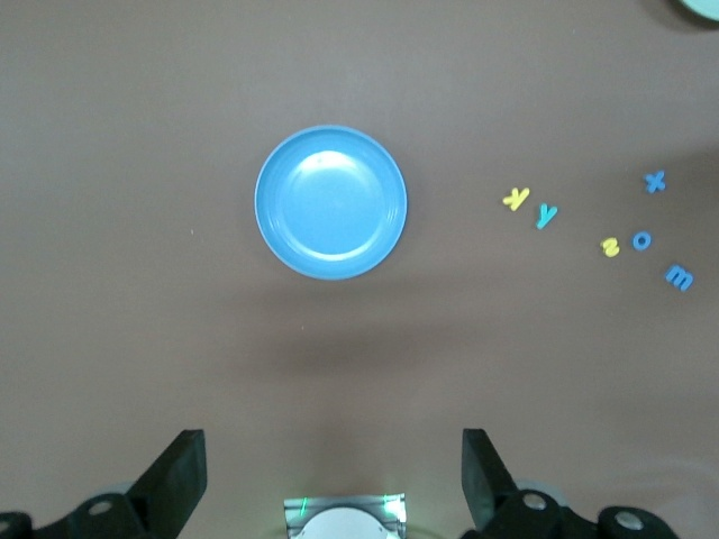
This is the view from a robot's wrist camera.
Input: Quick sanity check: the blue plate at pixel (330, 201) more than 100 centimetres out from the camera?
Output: No
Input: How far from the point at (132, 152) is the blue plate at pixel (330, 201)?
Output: 27.0 centimetres
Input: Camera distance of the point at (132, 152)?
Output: 57.0 centimetres
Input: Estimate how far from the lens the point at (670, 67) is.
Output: 55.5 centimetres
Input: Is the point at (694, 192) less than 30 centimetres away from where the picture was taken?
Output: No
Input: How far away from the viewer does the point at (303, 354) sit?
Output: 63.7 centimetres
